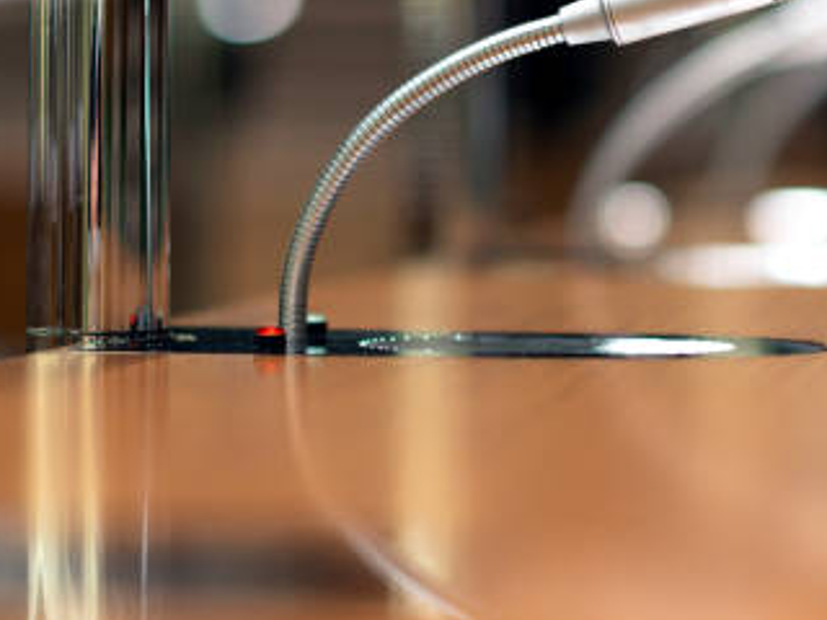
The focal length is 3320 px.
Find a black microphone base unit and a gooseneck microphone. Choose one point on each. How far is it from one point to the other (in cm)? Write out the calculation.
Black microphone base unit: at (440, 342), depth ≈ 106.3 cm
Gooseneck microphone: at (569, 27), depth ≈ 93.5 cm
Offset in the image plane ≈ 10.1 cm
Depth offset = 106.3 - 93.5 = 12.8 cm
Straight-line distance = √(offset in the image plane² + depth offset²) = √(10.1² + 12.8²) = 16.3 cm
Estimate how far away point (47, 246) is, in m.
0.997
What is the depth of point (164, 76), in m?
1.018
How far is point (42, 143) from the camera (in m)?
0.996
